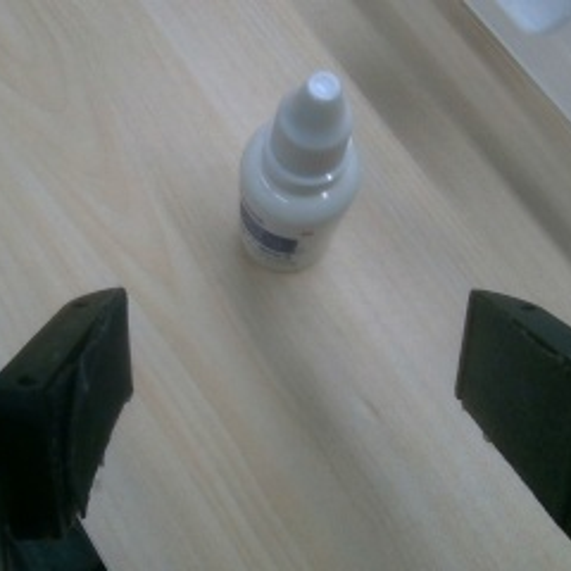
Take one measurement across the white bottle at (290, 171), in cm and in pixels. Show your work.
Actual span ≈ 2.8 cm
Opposite edges: (241, 171), (358, 171)
Span in pixels = 358 − 241 = 117 px
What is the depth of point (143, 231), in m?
0.18
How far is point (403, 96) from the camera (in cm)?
18.9
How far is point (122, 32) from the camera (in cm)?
19.2
